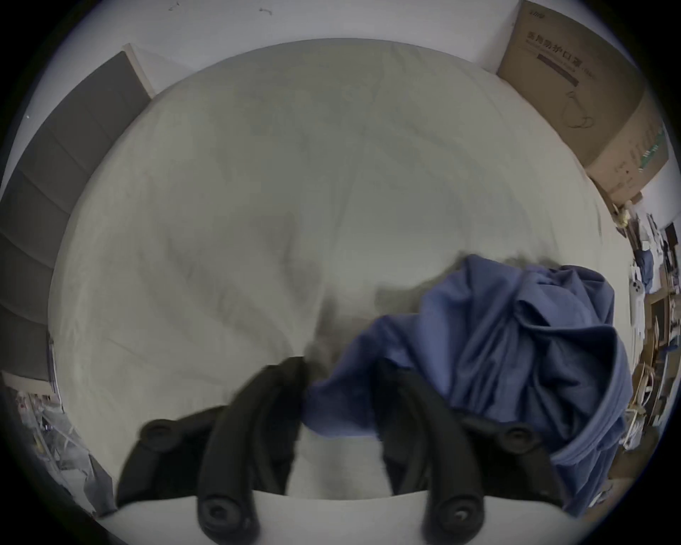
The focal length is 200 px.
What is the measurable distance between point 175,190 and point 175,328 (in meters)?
0.139

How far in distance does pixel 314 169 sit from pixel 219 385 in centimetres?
17.1

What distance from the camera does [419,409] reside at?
55 millimetres

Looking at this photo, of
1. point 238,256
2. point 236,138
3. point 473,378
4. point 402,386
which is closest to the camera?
point 402,386

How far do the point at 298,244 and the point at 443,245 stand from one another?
0.098m

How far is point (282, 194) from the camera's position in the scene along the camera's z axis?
0.140 metres

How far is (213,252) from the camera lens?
12.7 centimetres

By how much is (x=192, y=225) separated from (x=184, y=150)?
0.136 m

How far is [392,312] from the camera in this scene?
0.115 metres

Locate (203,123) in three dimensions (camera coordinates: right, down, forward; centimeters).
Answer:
(-19.5, -21.3, 18.8)

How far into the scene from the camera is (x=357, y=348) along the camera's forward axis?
0.100 meters

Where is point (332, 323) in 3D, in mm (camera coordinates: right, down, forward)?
(-5, 28, 114)

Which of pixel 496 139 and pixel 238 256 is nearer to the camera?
pixel 238 256

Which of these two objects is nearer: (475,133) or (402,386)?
(402,386)

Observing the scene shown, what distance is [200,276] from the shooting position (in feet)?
0.400

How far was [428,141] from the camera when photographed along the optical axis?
160 mm

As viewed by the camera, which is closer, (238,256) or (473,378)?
(473,378)

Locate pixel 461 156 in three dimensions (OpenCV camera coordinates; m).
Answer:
(0.120, -0.116, 0.156)

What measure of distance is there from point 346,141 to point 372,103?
0.303ft

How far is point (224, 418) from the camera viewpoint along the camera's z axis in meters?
0.047

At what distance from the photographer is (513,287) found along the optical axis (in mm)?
97

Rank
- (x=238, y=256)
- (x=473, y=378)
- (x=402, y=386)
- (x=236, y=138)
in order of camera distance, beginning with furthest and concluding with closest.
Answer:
(x=236, y=138) → (x=238, y=256) → (x=473, y=378) → (x=402, y=386)

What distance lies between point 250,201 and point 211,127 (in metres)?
0.174
